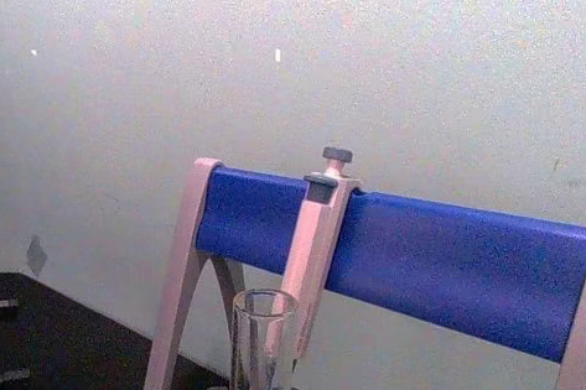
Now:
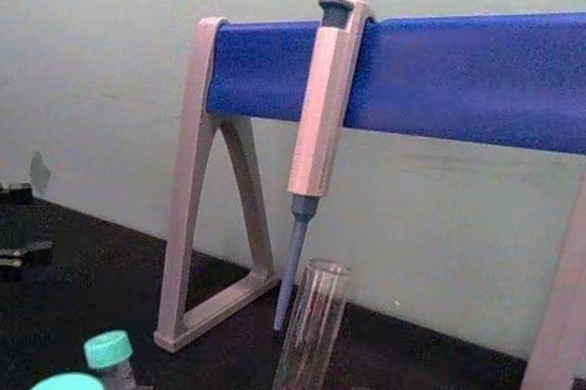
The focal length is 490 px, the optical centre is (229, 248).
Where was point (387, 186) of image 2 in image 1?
[372, 324]
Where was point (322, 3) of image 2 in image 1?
[307, 179]
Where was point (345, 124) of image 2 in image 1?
[326, 287]
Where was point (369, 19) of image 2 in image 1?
[355, 190]
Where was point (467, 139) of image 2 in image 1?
[444, 324]
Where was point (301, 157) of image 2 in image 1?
hidden
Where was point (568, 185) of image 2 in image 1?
hidden
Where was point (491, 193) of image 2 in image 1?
[474, 348]
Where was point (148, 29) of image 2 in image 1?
[152, 142]
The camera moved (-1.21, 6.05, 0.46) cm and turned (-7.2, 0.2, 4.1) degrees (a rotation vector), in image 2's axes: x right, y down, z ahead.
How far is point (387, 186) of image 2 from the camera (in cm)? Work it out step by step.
Match in image 1: (372, 324)
Lens distortion: small
Corrected for the turn = (372, 324) rotated by (7.2, -0.2, -4.1) degrees = (372, 252)
Disparity in y = 252 − 186 = 66 px
Pixels from centre = 252 − 248 = 4 px
Depth = (focal length × move down − pixels from centre × move ahead) ÷ disparity = (490 × 6.05 − 4 × 0.46) ÷ 66 = (2964.5 − 1.84) ÷ 66 = 2962.66 ÷ 66 = 44.9 cm
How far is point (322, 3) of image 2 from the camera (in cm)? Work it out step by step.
Match in image 1: (307, 179)
Lens distortion: small
Corrected for the turn = (307, 179) rotated by (7.2, -0.2, -4.1) degrees = (300, 109)
Disparity in y = 109 − 3 = 106 px
Pixels from centre = 109 − 248 = -139 px
Depth = (focal length × move down − pixels from centre × move ahead) ÷ disparity = (490 × 6.05 − (-139) × 0.46) ÷ 106 = (2964.5 − (-63.94)) ÷ 106 = 3028.44 ÷ 106 = 28.6 cm
